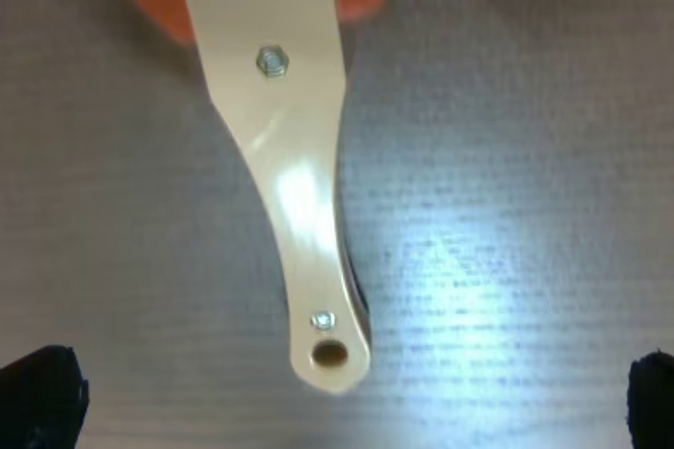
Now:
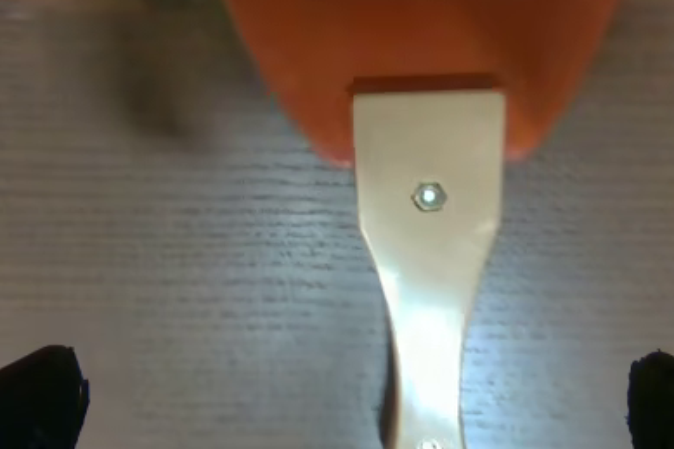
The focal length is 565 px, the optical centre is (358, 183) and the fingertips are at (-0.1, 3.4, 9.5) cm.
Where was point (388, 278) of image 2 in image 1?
[250, 150]
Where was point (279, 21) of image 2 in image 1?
out of view
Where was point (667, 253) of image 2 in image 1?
[541, 109]
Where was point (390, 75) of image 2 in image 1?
out of view
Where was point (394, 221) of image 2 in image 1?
[243, 90]
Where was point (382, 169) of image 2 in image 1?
[222, 37]
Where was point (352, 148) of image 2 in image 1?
[189, 19]
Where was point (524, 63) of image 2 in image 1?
out of view
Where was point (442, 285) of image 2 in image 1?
[302, 151]
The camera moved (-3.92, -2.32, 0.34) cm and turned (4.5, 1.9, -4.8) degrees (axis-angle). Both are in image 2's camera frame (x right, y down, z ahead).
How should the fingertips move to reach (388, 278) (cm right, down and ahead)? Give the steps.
Match in image 1: (250, 150)
Lens distortion: small
With the camera's turn undone = (250, 150) rotated by (-4.5, -1.9, 4.8) degrees = (232, 185)
Parallax in x = 232 − 388 = -156 px
Pixels from centre = 232 − 358 = -126 px
Depth = (focal length × move right − pixels from centre × move ahead) / parallax = (565 × (-3.92) − (-126) × 0.34) / (-156) = (-2214.8 − (-42.84)) / (-156) = -2171.96 / (-156) = 13.9 cm
Right of the camera = (x − centre x) × depth / focal length = (388 − 358) × 13.9 / 565 = 0.7 cm
Down from the camera = (y − centre y) × depth / focal length = (278 − 183) × 13.9 / 565 = 2.3 cm
Offset = (right, down, depth) − fingertips = (0.7, 2.3, 13.9) − (-0.1, 3.4, 9.5) = (0.8, -1.1, 4.4) cm
If I closed now, would that point be between the fingertips? no
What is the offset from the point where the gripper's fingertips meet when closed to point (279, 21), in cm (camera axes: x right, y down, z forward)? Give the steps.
Match in image 1: out of view, so can't triangulate
Estimated depth ≈ 12.6 cm
Right of the camera = (x − centre x) × depth / focal length = (279 − 358) × 12.6 / 565 = -1.8 cm
Down from the camera = (y − centre y) × depth / focal length = (21 − 183) × 12.6 / 565 = -3.6 cm
Offset = (right, down, depth) − fingertips = (-1.8, -3.6, 12.6) − (-0.1, 3.4, 9.5) = (-1.7, -7.0, 3.1) cm
If I closed now, would that point be between the fingertips? no
